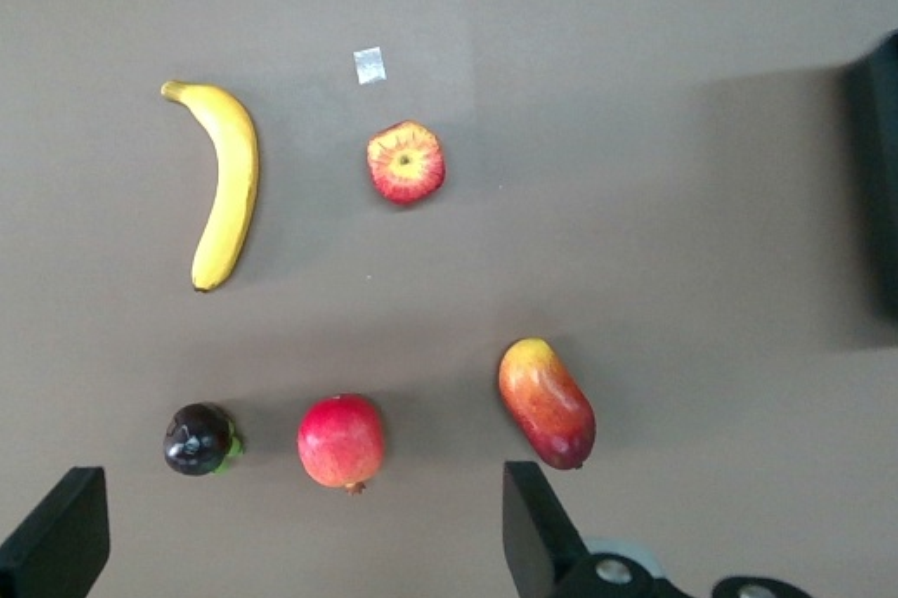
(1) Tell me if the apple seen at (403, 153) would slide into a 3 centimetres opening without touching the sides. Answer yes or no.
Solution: no
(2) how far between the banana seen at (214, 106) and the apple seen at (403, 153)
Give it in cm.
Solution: About 17.2 centimetres.
